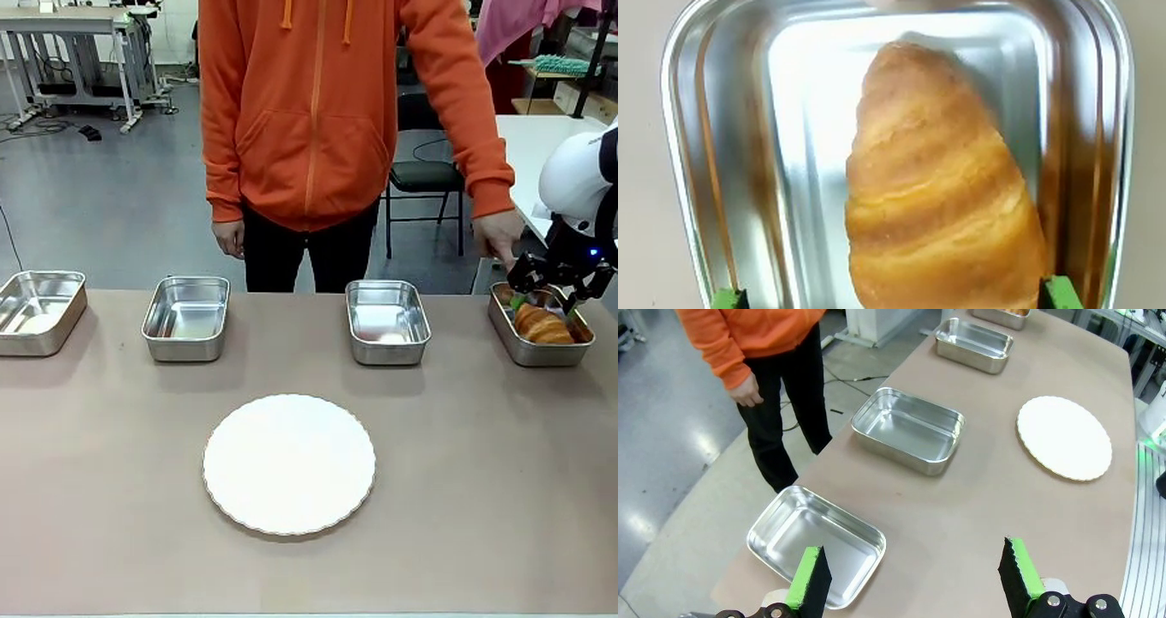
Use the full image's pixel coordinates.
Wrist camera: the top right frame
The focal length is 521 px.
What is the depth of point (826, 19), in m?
0.171
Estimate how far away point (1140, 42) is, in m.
0.165
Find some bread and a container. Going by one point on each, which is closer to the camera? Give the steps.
Bread: pixel (943, 220), depth ≈ 13.9 cm
Container: pixel (715, 231), depth ≈ 16.0 cm
Comparison: 13.9 < 16.0
Closer: bread
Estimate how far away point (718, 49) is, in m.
0.151
